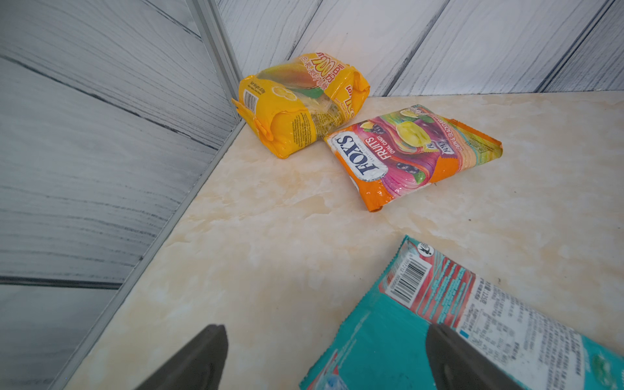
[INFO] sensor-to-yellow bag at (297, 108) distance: 26.4 cm
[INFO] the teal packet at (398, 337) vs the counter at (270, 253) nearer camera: the teal packet
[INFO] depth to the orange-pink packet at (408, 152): 23.4 cm
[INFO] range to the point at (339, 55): 35.6 cm
